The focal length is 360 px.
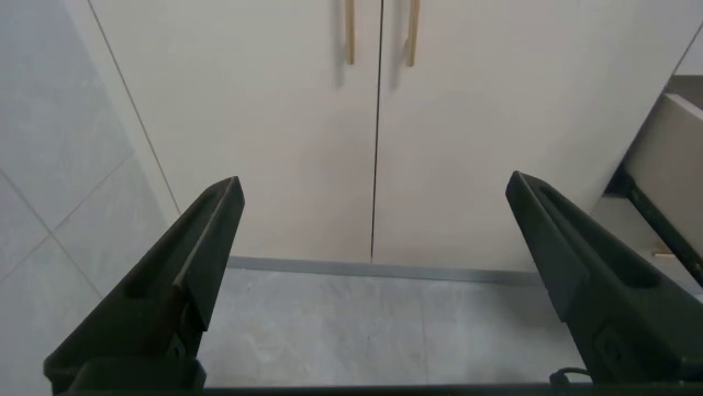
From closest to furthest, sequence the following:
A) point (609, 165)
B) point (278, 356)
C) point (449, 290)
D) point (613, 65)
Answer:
point (613, 65) < point (609, 165) < point (278, 356) < point (449, 290)

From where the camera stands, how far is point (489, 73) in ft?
1.633

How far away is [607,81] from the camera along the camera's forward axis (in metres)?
0.488

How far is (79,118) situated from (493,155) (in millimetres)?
644

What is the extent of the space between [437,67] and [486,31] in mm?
76

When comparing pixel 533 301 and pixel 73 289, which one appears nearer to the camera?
pixel 73 289

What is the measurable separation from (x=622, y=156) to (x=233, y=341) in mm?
811

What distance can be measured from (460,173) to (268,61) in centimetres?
36.2

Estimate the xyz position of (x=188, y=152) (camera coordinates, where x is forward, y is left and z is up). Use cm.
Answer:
(62.9, 28.2, 9.7)

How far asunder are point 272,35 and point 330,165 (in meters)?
0.227

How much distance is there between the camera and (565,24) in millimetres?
446

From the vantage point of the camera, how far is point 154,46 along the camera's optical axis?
20.18 inches

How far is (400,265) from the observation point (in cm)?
79.0

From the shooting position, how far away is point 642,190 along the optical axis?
1.748ft

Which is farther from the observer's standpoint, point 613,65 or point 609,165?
point 609,165

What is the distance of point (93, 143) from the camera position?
54.6 centimetres

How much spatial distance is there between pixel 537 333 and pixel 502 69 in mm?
577

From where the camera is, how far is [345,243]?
75.7 cm

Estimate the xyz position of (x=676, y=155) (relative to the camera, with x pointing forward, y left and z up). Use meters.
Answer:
(0.474, -0.452, 0.071)

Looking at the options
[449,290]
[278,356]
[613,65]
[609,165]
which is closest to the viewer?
[613,65]

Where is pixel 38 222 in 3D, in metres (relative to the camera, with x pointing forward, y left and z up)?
(0.471, 0.413, -0.020)

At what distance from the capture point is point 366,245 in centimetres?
75.6

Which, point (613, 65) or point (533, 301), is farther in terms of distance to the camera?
point (533, 301)
